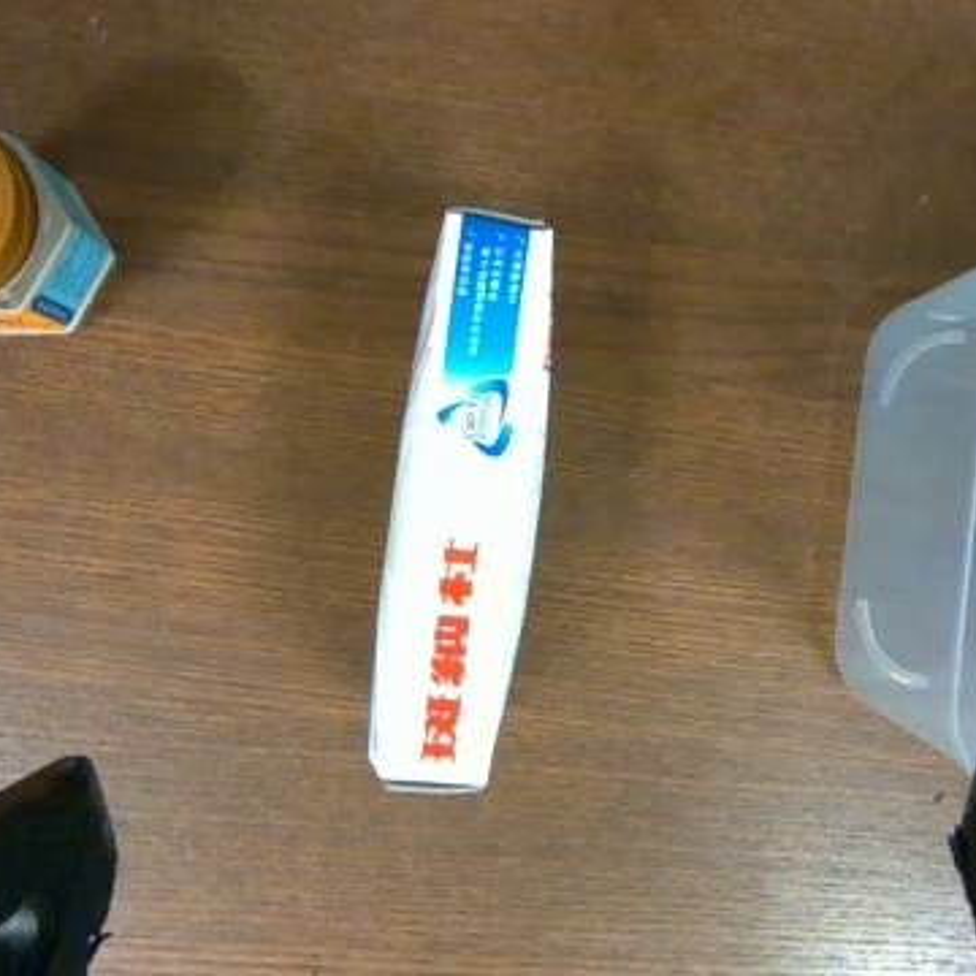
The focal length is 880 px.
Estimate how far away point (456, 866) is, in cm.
23.5
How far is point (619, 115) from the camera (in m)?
0.240
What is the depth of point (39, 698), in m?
0.225
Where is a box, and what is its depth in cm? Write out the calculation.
Pixel: (467, 497)
Endpoints: (429, 789), (502, 216)
Apparent size = √((502 - 429)² + (789 - 216)²) = 578 px
Physical size ≈ 12.2 cm
Distance = focal length · physical size / apparent size = 880 · 12.2 / 578 = 18.6 cm
